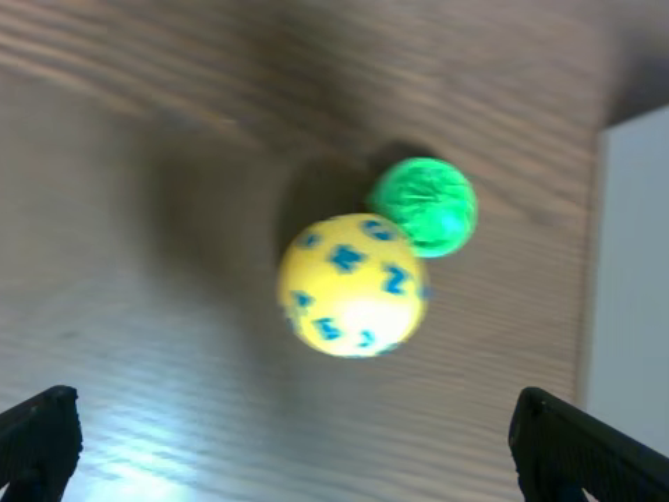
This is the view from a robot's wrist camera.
Test: the yellow lettered ball width greater than 100 mm? Answer in JSON.
Answer: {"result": false}
Estimate, in the real 3D scene, the distance from the bright green disc at (423, 194) to the yellow lettered ball at (356, 292). In mm, please. No need to be exact. Answer in JSON.
Answer: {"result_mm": 75}
If you measured from the camera, would the bright green disc or the yellow lettered ball be closer? Answer in JSON.
Answer: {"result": "yellow lettered ball"}
